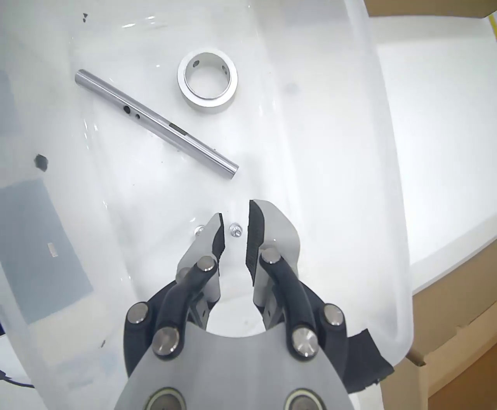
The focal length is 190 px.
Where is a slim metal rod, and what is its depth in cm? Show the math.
Pixel: (137, 111)
Opposite edges: (76, 72), (234, 174)
Apparent size = √((234 - 76)² + (174 - 72)²) = 188 px
True size ≈ 16.5 cm
Depth = focal length × true size / apparent size = 190 × 16.5 / 188 = 16.7 cm
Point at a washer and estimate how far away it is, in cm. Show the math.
Pixel: (207, 56)
Opposite edges: (199, 49), (218, 111)
Apparent size = √((218 - 199)² + (111 - 49)²) = 65 px
True size ≈ 5.3 cm
Depth = focal length × true size / apparent size = 190 × 5.3 / 65 = 15.5 cm
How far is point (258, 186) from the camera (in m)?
0.190
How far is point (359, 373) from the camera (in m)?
0.098
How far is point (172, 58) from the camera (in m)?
0.168
